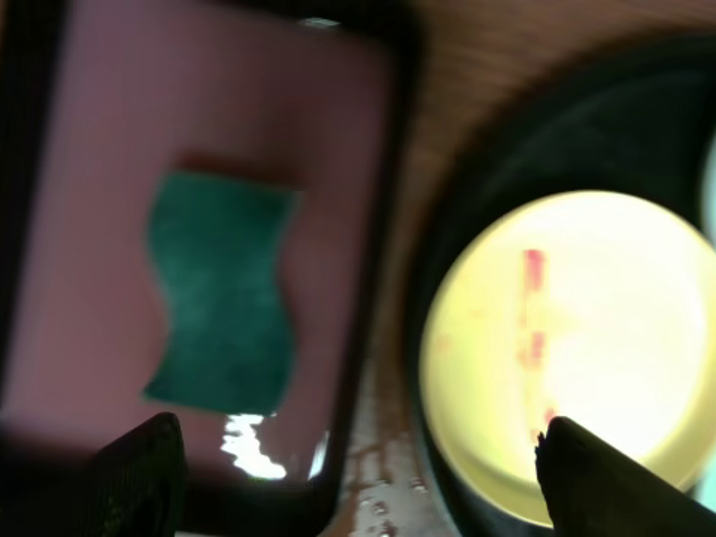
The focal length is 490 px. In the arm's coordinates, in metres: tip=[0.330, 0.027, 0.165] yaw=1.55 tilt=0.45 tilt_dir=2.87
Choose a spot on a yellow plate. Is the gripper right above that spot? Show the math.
Yellow plate: pixel (586, 325)
Spot straight below the gripper: (323, 323)
Error right in the image ≈ 0.151 m
Error up in the image ≈ -0.002 m
Image right, in the arm's axes = (cos(yaw), sin(yaw)) = (cos(1.55), sin(1.55)) = (0.021, 1.000)
Image up, in the arm's axes = (-sin(yaw), cos(yaw)) = (-1.000, 0.021)
Move = error right × image right + error up × image up = 0.151 × (0.021, 1.000) + (-0.002) × (-1.000, 0.021) = (0.005, 0.151) m
Target = tip + move = (0.330, 0.027) + (0.005, 0.151) = (0.335, 0.178) m
Length of the move = √(0.005² + 0.151²) = 0.151 m
Lined up (within 0.02 m)? 0.151 ≥ 0.02, so no
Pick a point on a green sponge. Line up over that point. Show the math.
Green sponge: pixel (218, 217)
Spot straight below the gripper: (323, 323)
Error right in the image ≈ -0.051 m
Error up in the image ≈ 0.055 m
Image right, in the arm's axes = (cos(yaw), sin(yaw)) = (cos(1.55), sin(1.55)) = (0.021, 1.000)
Image up, in the arm's axes = (-sin(yaw), cos(yaw)) = (-1.000, 0.021)
Move = error right × image right + error up × image up = -0.051 × (0.021, 1.000) + 0.055 × (-1.000, 0.021) = (-0.056, -0.050) m
Target = tip + move = (0.330, 0.027) + (-0.056, -0.050) = (0.274, -0.023) m
Length of the move = √((-0.056)² + (-0.050)²) = 0.075 m
Lined up before the move (within 0.02 m)? 0.075 ≥ 0.02, so no
